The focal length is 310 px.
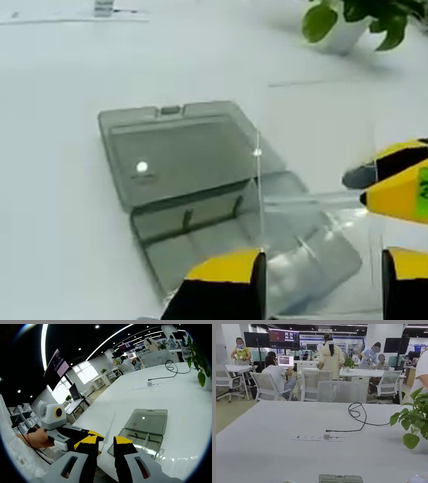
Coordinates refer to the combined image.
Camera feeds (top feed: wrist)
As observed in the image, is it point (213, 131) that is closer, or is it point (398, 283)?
point (398, 283)

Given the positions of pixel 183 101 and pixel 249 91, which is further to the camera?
pixel 249 91

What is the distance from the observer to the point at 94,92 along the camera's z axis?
0.354 metres

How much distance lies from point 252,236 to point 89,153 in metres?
0.181

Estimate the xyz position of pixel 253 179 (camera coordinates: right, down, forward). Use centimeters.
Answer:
(3.5, 1.7, 27.3)

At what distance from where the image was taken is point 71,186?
26.8 cm

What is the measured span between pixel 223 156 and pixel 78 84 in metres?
0.209

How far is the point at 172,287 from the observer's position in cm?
23.3

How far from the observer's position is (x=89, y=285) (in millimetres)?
216

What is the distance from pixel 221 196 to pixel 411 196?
7.40 inches

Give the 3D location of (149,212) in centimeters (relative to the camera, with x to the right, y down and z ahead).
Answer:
(-5.3, 4.1, 23.7)

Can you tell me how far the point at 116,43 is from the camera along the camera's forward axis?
43.1 cm

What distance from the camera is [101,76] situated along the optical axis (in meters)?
0.375

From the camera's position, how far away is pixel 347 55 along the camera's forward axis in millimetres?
677

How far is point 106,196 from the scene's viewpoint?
273 mm

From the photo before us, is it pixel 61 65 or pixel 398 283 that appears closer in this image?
pixel 398 283

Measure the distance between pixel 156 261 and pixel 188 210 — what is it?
53 mm
